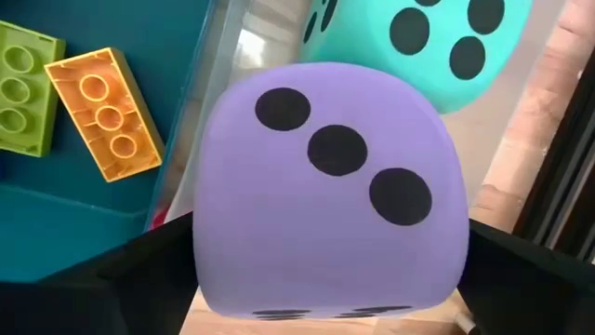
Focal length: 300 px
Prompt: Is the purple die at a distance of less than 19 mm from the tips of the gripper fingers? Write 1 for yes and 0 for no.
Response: 0

